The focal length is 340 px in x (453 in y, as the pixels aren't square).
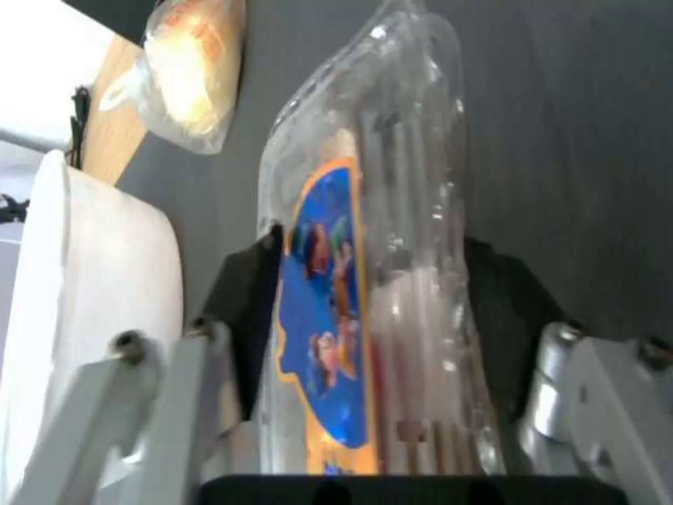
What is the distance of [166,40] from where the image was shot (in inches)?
9.55

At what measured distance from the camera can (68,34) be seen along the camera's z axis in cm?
58.3

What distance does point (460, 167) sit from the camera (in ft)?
0.474

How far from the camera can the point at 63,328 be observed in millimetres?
207

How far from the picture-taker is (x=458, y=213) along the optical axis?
139mm

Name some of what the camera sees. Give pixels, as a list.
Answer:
- clear plastic box (372, 281)

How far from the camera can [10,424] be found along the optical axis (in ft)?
1.050

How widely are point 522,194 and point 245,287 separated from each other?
0.104m

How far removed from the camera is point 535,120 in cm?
12.9

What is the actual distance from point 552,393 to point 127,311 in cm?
26.3

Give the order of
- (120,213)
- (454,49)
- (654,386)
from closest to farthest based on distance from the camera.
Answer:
(654,386) → (454,49) → (120,213)

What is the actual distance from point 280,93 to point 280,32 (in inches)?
1.42

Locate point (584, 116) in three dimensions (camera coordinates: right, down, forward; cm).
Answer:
(8.7, -3.6, 11.9)

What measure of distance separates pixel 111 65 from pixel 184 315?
0.477 m

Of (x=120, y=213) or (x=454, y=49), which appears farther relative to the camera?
(x=120, y=213)

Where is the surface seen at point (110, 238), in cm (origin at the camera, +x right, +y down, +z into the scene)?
(-16.9, -0.7, 25.1)

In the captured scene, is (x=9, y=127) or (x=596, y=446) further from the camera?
(x=9, y=127)

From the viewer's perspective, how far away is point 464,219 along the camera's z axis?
0.141 m
